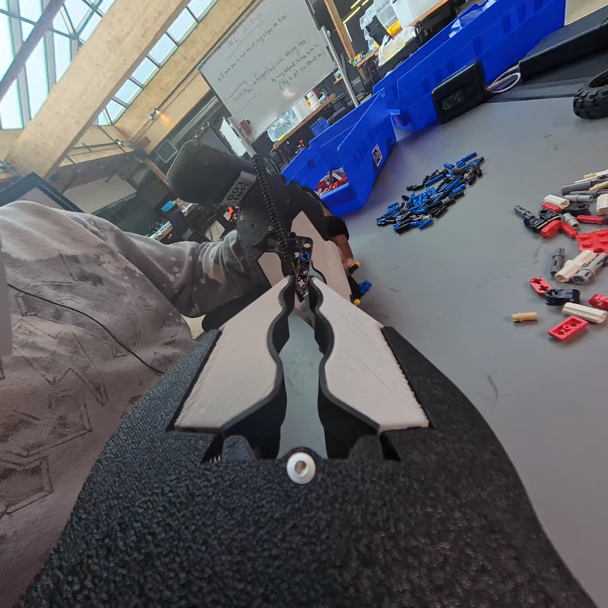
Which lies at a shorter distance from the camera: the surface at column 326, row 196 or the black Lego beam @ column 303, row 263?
The black Lego beam @ column 303, row 263
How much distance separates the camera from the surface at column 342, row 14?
498 centimetres
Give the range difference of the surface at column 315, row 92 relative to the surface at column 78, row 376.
219 centimetres
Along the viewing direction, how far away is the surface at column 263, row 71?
198 centimetres
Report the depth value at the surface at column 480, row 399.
15 centimetres
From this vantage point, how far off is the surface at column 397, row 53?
223 centimetres
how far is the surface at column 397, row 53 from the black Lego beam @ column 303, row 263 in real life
312 centimetres
